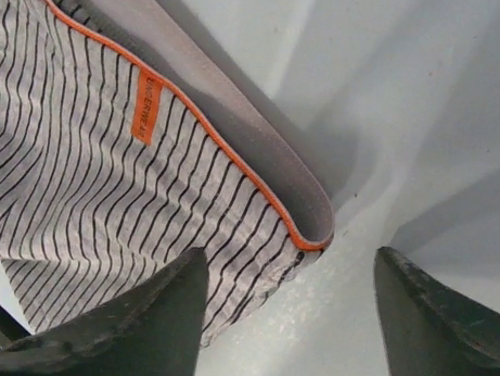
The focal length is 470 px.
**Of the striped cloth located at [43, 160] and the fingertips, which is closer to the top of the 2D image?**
The striped cloth located at [43, 160] is closer to the top edge than the fingertips.

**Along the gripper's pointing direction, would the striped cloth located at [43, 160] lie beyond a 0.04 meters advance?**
yep

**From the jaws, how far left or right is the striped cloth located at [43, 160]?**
Estimate: 11.7 centimeters to the left.

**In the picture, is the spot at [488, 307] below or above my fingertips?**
In the picture, the spot at [488, 307] is below the fingertips.

